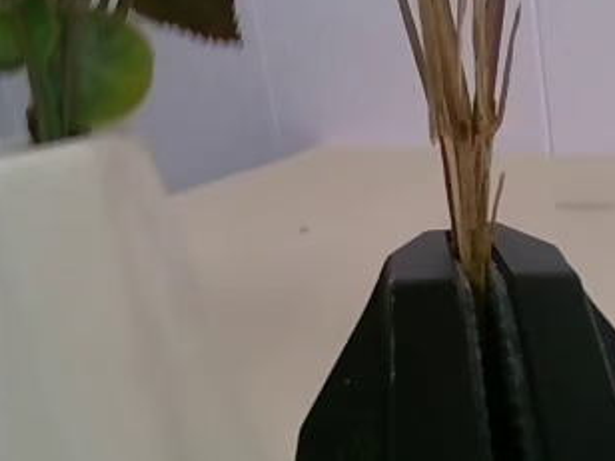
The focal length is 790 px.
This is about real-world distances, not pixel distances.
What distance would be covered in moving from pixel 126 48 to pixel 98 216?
0.037 metres

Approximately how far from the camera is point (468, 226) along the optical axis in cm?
8.6

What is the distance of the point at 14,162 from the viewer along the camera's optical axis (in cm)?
17.5

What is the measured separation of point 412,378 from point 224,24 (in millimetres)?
139

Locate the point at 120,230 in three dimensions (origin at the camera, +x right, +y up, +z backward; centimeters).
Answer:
(-4.1, 0.0, -17.9)

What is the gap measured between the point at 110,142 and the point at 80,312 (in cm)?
3.8

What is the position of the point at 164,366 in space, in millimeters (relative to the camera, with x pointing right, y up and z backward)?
(-32, -30, -182)

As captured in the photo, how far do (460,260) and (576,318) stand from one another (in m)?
0.017

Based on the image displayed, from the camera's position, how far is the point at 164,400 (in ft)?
0.594

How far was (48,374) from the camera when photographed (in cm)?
17.8

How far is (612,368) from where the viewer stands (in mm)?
65

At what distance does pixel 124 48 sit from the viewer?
176 millimetres

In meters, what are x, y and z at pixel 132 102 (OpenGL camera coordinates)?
(-0.039, 0.029, -0.182)

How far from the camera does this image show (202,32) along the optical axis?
18.7cm

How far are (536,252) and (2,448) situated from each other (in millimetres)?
146

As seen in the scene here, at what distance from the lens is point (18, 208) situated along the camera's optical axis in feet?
0.573

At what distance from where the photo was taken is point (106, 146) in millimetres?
181

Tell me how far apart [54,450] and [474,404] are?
139 mm
